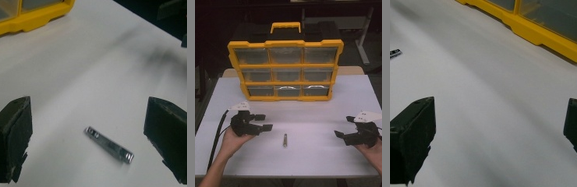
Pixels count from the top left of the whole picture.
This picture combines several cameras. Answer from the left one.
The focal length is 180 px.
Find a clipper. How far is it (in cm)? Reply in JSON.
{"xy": [109, 144], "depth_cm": 19.7}
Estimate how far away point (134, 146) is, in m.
0.217
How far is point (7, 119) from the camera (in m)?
0.075
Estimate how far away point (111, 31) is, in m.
0.383
